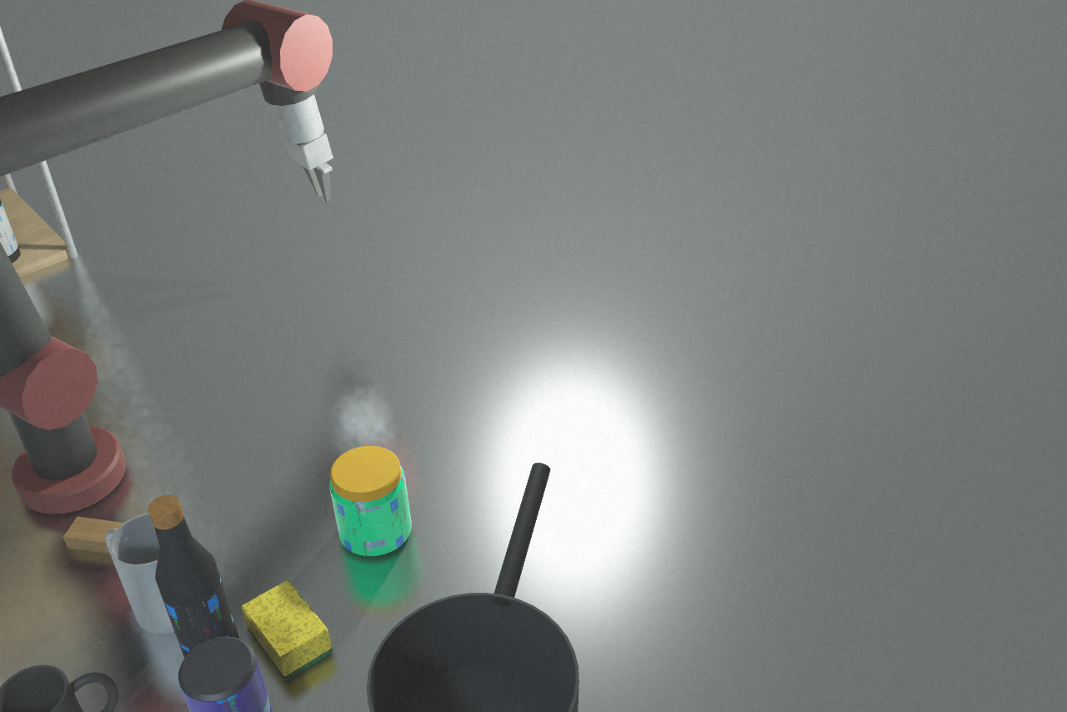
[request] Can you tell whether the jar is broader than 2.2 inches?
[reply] Yes.
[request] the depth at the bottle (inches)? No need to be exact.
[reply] 43 inches.
